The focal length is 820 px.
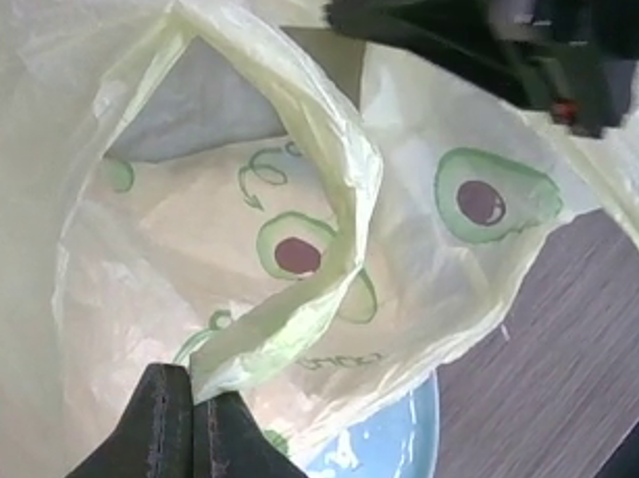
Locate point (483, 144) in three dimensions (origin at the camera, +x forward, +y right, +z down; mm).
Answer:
(330, 62, -36)

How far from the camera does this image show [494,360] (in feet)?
1.421

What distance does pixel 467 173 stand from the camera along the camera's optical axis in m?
0.330

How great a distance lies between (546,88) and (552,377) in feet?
0.839

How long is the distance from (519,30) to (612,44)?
34mm

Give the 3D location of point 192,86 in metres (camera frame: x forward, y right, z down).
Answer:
(0.353, -0.055, -0.066)

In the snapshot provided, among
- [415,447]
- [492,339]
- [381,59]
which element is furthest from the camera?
[492,339]

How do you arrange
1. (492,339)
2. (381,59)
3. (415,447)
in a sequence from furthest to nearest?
1. (492,339)
2. (415,447)
3. (381,59)

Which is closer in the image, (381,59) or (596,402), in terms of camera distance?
(381,59)

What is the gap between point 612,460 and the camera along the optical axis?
1.541 ft

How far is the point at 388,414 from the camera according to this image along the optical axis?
39.2 cm

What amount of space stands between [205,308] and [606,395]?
0.273 metres

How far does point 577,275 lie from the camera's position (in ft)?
1.521

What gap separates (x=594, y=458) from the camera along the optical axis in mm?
458

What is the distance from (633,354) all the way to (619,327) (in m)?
0.018

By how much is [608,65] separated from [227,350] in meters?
0.119

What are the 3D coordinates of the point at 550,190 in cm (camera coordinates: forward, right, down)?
(32.0, 8.5, -1.8)

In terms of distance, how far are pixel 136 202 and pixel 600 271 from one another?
27.6 cm

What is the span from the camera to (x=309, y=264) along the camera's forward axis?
322 millimetres

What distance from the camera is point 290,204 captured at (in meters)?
0.340

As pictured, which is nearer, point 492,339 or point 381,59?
point 381,59

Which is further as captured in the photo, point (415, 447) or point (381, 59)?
point (415, 447)

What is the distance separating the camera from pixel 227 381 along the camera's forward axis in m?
0.131
